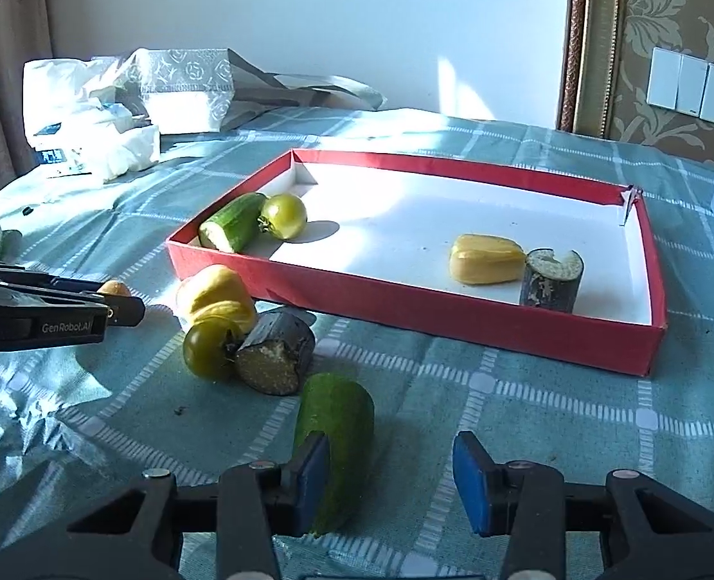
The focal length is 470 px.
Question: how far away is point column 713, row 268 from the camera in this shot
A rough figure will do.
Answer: 32 cm

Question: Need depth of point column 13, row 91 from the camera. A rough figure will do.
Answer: 89 cm

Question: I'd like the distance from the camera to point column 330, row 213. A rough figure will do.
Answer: 39 cm

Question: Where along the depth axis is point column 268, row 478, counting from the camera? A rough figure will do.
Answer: 9 cm

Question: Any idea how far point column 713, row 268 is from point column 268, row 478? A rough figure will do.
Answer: 39 cm

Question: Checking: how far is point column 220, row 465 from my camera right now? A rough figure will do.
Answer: 20 cm

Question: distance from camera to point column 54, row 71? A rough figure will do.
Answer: 55 cm

